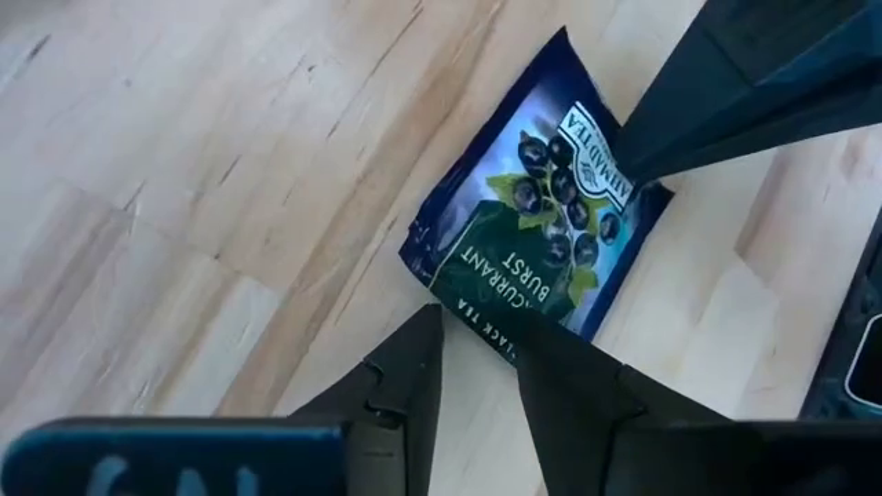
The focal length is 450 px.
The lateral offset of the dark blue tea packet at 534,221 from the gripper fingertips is 1.3 centimeters right.
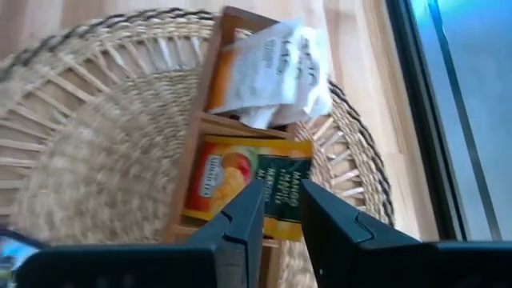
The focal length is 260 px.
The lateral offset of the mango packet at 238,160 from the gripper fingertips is 2.7 centimeters left.
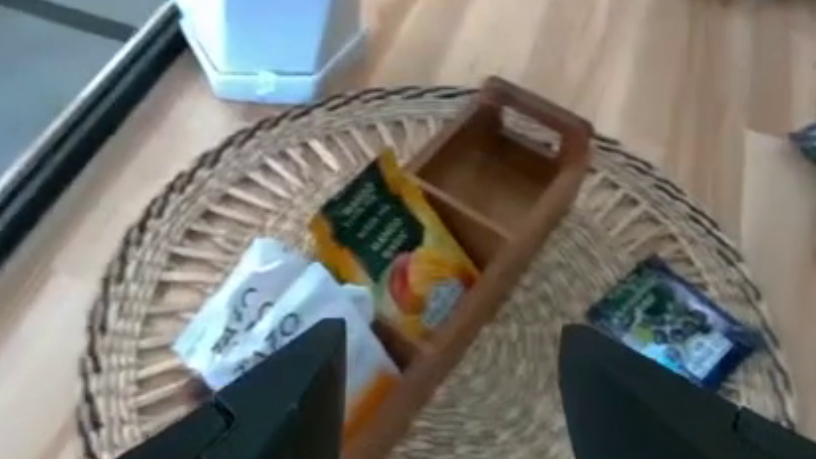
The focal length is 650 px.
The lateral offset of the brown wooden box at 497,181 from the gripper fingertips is 4.5 centimeters right.
